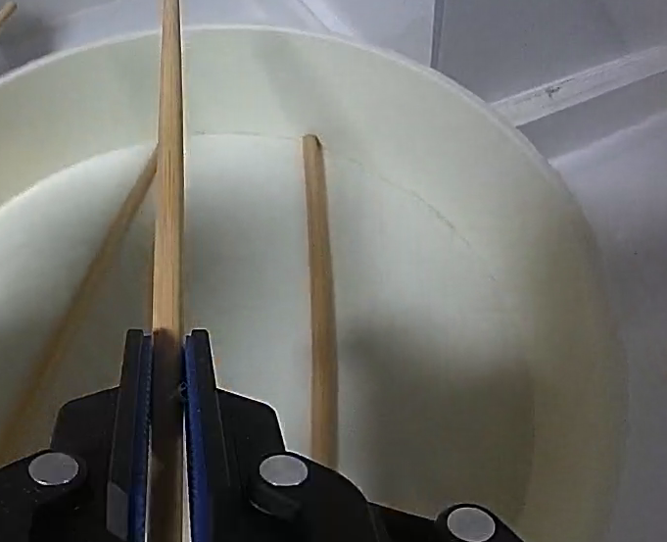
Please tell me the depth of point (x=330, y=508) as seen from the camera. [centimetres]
7.5cm
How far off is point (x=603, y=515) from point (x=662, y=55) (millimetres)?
262mm
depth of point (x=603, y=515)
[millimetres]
135mm
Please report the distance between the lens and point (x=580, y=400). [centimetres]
17.1cm
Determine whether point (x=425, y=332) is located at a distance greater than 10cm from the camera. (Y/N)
Y
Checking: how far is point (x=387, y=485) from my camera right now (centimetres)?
19.1cm
